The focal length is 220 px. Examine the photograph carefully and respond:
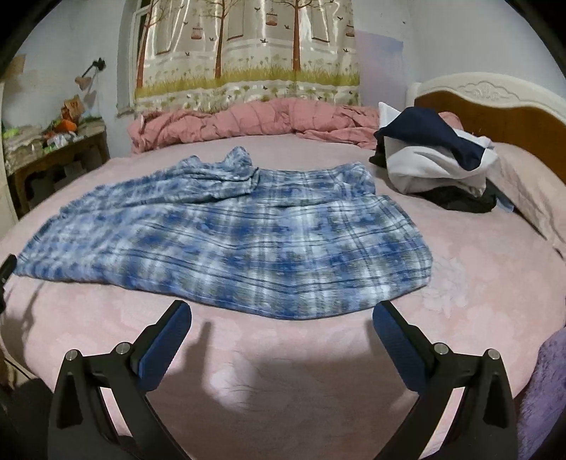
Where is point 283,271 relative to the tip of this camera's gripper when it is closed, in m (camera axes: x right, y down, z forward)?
(0.001, -0.010, 0.047)

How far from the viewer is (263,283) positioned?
0.536 feet

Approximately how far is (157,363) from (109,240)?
0.184 meters

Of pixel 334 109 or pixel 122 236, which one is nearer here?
pixel 122 236

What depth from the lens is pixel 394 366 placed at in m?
0.104

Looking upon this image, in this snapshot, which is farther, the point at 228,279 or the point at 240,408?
the point at 228,279

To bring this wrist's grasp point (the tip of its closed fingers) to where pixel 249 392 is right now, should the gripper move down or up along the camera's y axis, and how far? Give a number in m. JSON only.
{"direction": "down", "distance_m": 0.048}

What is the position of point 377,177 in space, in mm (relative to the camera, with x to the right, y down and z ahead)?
(213, -136, 445)

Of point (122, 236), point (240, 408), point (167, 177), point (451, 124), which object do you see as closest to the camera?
point (240, 408)

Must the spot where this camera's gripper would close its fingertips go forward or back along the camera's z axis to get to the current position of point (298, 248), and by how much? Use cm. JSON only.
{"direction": "forward", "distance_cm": 7.3}

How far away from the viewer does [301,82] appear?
1.119 meters

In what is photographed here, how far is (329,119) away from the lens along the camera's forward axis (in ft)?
2.885

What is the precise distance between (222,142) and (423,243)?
936 millimetres

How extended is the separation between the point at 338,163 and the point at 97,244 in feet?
1.834

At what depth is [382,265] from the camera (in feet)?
0.510

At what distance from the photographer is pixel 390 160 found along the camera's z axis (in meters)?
0.364

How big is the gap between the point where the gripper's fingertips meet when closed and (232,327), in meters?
0.042

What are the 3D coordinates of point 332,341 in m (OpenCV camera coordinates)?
(0.032, 0.066, 0.126)

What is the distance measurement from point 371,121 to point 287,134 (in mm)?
446

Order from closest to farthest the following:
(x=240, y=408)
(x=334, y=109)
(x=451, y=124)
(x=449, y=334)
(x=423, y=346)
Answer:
(x=423, y=346), (x=240, y=408), (x=449, y=334), (x=451, y=124), (x=334, y=109)

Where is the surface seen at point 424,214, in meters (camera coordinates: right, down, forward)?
(0.219, -0.037, 0.283)

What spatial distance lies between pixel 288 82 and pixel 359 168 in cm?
115.8

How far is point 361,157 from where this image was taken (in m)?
0.626

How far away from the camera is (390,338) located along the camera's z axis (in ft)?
0.279

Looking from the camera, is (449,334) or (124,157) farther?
(124,157)

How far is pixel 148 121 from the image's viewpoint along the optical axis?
948mm

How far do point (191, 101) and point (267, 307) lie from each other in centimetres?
152.6
